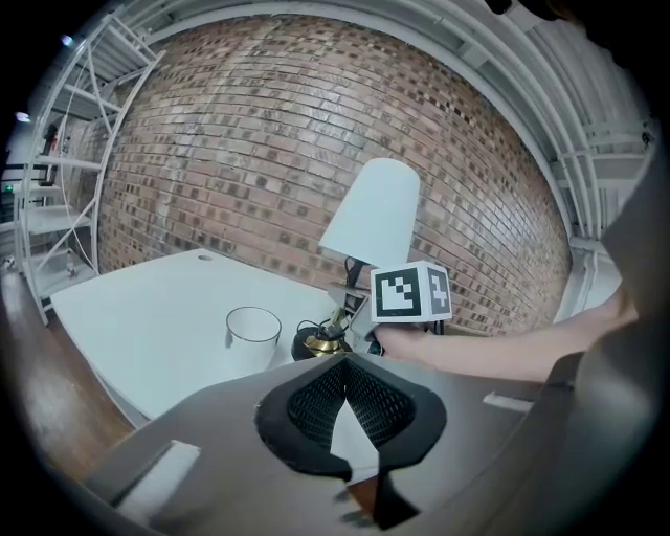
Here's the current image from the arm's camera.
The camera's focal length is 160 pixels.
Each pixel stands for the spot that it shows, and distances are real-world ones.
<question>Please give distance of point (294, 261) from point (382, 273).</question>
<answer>roughly 20.7 inches</answer>
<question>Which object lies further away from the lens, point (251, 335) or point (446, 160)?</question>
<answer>point (446, 160)</answer>
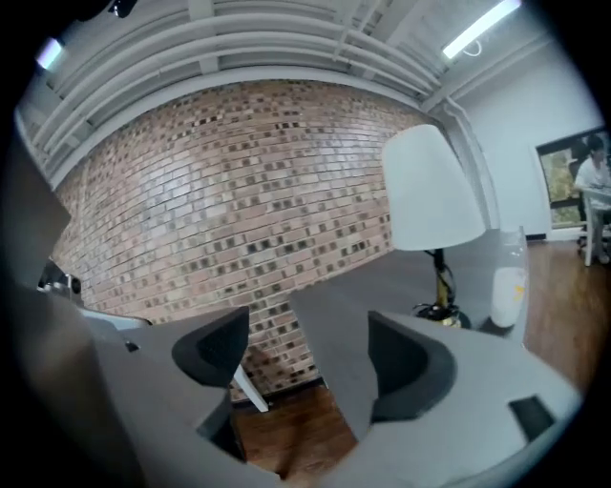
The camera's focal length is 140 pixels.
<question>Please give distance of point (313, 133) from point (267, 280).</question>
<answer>roughly 38.7 inches</answer>
